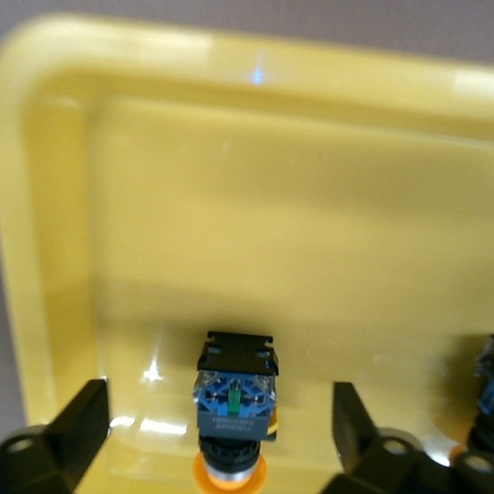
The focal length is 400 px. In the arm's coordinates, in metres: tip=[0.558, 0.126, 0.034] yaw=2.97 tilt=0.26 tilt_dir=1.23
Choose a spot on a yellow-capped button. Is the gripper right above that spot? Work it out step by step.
Yellow-capped button: at (237, 401)
Spot straight below the gripper: (228, 373)
Gap right in the picture ≈ 0.003 m
Gap up in the picture ≈ -0.013 m
Picture right, in the arm's axes = (cos(yaw), sin(yaw)) = (cos(2.97), sin(2.97)) = (-0.985, 0.171)
Picture up, in the arm's axes = (-sin(yaw), cos(yaw)) = (-0.171, -0.985)
Move = gap right · picture right + gap up · picture up = 0.003 · (-0.985, 0.171) + (-0.013) · (-0.171, -0.985) = (-0.001, 0.013) m
Goal = tip + move = (0.558, 0.126) + (-0.001, 0.013) = (0.557, 0.139) m
Distance to move = √((-0.001)² + 0.013²) = 0.013 m
Lined up (within 0.02 m)? 0.013 < 0.02, so yes
